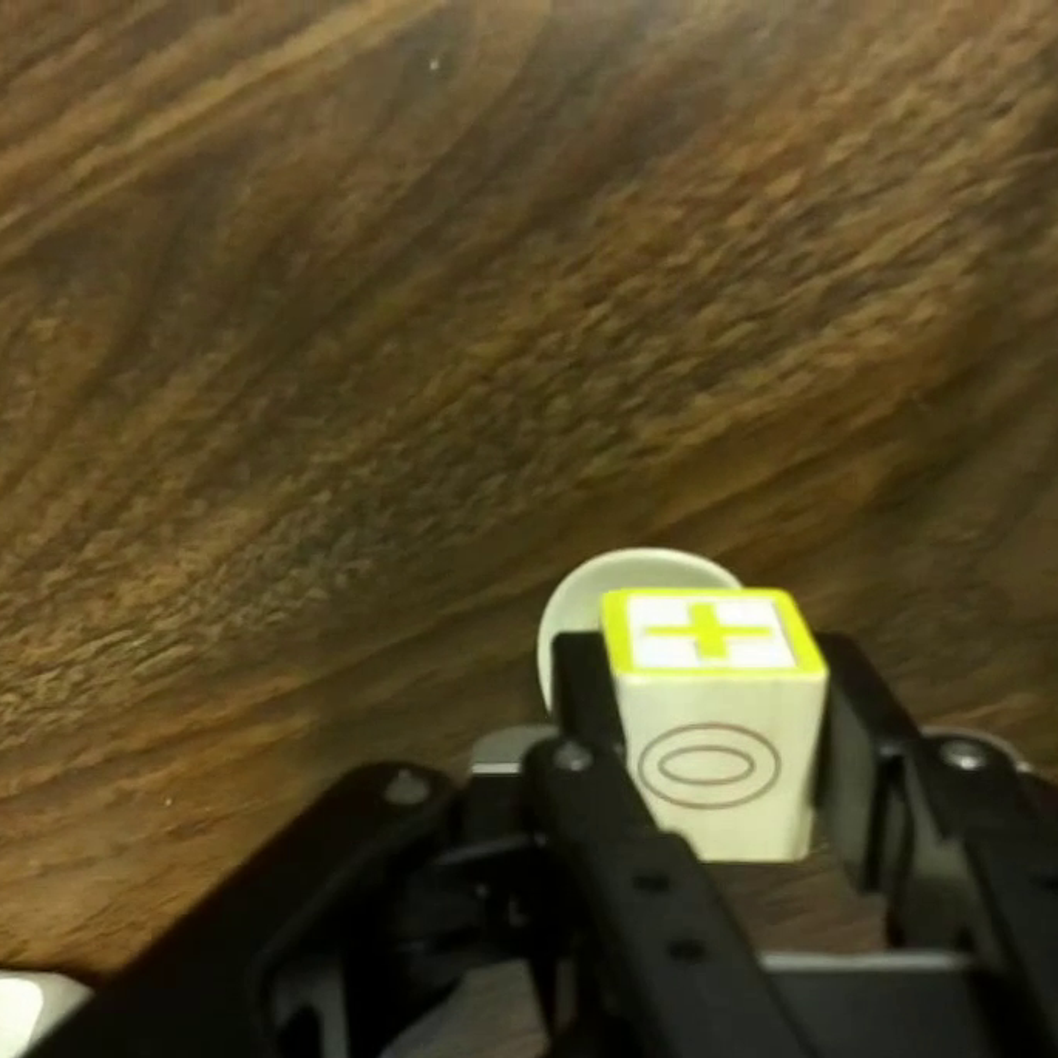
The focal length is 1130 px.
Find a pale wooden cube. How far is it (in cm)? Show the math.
Pixel: (714, 654)
Endpoints: (715, 590), (715, 859)
Apparent size = 859 − 590 = 269 px
Real size ≈ 3.9 cm
Distance = focal length × real size ÷ apparent size = 1130 × 3.9 ÷ 269 = 16.4 cm
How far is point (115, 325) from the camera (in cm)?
18.3
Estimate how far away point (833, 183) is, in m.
0.165
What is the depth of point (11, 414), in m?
0.191
